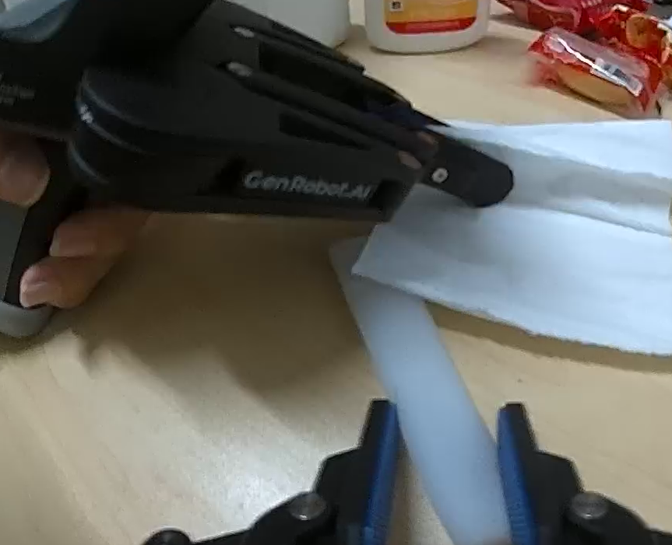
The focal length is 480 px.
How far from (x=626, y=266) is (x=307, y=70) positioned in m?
0.113

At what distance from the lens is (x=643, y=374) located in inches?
4.33

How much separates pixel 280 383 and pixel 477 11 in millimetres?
211

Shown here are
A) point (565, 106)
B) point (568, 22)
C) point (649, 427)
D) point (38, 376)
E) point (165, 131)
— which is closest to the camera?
point (165, 131)

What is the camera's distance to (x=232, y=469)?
115 mm

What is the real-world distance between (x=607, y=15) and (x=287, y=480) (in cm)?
29.2

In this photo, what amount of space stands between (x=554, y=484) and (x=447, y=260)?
7.8 centimetres

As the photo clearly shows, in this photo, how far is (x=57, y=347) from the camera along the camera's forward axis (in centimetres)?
15.1

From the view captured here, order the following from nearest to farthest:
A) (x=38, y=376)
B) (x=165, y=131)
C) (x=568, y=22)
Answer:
(x=165, y=131) < (x=38, y=376) < (x=568, y=22)

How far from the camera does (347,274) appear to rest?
0.481ft

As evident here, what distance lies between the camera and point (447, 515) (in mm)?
94

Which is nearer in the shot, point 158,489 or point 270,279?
point 158,489

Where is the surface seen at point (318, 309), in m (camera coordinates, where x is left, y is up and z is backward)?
(0.005, -0.011, -0.143)

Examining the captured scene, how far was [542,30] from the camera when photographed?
0.262 m

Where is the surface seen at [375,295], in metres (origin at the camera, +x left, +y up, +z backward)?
(-0.011, -0.007, -0.138)

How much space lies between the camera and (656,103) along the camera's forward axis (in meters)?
0.180

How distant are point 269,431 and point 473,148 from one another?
0.099 metres

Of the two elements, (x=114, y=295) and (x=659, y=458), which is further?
(x=114, y=295)

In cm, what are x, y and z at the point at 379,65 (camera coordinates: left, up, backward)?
(-1.9, 11.2, -24.2)

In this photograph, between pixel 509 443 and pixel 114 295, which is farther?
pixel 114 295

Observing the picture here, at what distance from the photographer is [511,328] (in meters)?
0.127

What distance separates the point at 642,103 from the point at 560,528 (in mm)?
194

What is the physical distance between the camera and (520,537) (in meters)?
0.071
